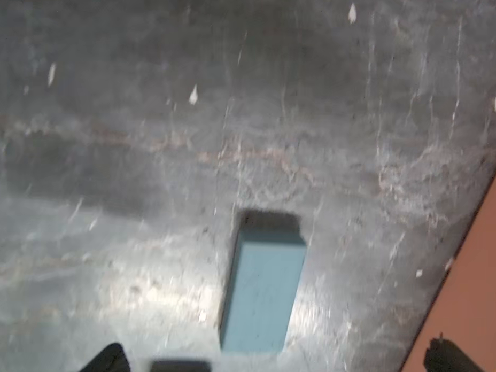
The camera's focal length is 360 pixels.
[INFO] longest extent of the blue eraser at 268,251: 1.8 in.
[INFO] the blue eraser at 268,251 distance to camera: 4.9 in.
